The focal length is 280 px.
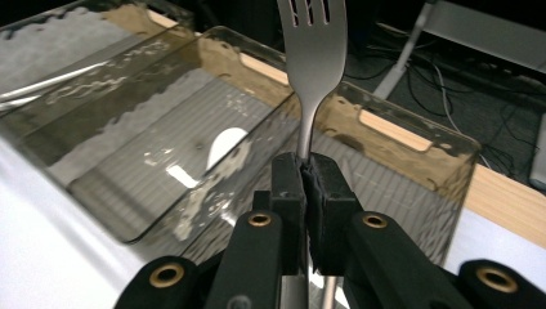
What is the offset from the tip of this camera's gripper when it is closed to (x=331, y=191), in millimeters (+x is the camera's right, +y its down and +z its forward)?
(7, 3, -36)

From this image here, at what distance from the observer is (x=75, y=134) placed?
316 millimetres

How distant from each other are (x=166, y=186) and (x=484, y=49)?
5.148ft

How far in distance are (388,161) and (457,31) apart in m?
1.358

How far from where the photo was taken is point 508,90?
1499 mm

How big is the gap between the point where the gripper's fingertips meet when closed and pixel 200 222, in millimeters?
182

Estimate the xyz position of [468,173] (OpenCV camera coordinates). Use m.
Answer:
(0.176, 0.017, 0.250)

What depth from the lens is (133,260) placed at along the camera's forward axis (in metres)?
0.256

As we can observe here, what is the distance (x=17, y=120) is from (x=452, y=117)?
62.44 inches

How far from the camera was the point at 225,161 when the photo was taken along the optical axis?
24.3cm

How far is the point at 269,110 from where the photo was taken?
0.383 m

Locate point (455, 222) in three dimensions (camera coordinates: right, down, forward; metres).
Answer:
(0.141, 0.052, 0.215)

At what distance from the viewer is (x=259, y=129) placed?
0.877ft

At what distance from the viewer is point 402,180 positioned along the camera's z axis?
32.4cm

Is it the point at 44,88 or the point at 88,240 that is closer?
the point at 88,240

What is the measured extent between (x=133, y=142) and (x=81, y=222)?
0.343ft

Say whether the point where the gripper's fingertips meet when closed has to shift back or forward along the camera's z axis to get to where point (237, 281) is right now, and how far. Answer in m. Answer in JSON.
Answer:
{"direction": "back", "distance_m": 0.062}

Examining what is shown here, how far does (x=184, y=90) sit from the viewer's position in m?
0.394

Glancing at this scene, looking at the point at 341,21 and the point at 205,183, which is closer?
the point at 341,21

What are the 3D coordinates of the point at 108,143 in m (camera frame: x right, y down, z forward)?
(-0.195, -0.013, 0.332)

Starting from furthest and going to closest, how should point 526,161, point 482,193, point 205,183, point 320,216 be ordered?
point 526,161 → point 482,193 → point 205,183 → point 320,216

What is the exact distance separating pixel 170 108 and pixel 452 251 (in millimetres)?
366

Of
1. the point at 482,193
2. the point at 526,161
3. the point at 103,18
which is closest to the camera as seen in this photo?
the point at 482,193

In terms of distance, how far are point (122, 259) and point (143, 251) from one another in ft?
0.231

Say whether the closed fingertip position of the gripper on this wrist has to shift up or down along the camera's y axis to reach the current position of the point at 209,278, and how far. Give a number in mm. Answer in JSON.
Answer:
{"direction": "down", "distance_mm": 21}

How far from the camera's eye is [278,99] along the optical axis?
380 millimetres

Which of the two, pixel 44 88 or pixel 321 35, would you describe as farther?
pixel 44 88
